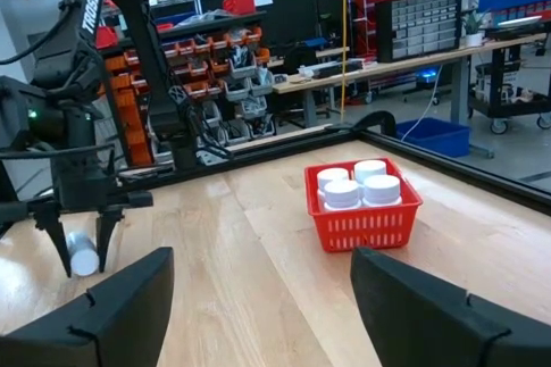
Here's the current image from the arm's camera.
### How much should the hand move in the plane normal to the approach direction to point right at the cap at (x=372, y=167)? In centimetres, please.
right 16.3, down 6.2

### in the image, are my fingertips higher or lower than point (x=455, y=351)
higher

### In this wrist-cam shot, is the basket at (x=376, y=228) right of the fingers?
yes

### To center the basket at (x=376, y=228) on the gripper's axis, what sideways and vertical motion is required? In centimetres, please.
right 15.1, down 11.2

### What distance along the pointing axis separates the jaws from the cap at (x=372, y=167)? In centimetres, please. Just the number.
32.3

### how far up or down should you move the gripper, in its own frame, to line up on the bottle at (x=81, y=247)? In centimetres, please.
down 16.3

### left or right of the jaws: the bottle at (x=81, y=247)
left

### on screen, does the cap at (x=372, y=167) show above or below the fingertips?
above

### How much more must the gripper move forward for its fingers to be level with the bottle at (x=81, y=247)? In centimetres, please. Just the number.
31.4

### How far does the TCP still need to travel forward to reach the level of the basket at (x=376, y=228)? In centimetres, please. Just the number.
25.9

